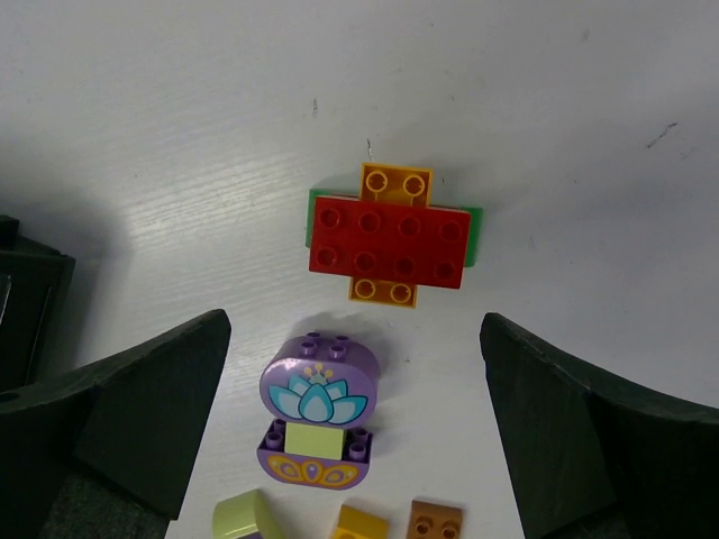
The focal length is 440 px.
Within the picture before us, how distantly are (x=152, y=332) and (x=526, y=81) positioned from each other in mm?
257

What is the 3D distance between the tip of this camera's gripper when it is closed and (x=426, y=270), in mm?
46

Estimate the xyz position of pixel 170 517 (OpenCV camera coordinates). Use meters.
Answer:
(-0.050, 0.063, 0.110)

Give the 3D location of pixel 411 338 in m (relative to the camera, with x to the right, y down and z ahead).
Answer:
(0.025, 0.042, 0.257)

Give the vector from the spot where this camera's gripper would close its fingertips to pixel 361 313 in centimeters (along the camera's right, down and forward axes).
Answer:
(0.1, 0.9, 10.7)

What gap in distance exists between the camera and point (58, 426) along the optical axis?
71 millimetres

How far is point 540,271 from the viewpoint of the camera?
9.62 inches

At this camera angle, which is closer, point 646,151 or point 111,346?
point 646,151

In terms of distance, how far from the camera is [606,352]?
24.9 cm

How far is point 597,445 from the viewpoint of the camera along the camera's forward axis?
2.85 inches

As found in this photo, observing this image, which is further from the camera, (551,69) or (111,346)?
(111,346)

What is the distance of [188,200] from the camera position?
252mm

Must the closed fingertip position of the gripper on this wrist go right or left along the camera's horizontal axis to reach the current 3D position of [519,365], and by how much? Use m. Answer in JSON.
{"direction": "right", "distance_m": 0.043}

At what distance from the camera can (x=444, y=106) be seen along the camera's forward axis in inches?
9.13

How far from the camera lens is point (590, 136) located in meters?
0.229

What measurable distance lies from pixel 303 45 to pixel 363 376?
0.178 meters

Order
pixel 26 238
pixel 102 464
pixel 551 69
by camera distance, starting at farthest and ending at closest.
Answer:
pixel 26 238 > pixel 551 69 > pixel 102 464

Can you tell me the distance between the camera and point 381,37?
228 mm

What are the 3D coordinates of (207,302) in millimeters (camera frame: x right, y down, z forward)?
(-96, 21, 263)

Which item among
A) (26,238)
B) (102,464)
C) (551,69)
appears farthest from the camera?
(26,238)

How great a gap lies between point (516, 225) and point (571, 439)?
0.173m

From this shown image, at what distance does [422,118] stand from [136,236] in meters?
0.178

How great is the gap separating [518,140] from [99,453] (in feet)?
0.732

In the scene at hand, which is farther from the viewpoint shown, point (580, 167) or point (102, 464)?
point (580, 167)

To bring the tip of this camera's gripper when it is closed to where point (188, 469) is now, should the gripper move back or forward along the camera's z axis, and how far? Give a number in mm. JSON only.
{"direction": "back", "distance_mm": 28}

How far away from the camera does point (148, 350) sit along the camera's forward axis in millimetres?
105

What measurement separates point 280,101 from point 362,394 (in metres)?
0.163
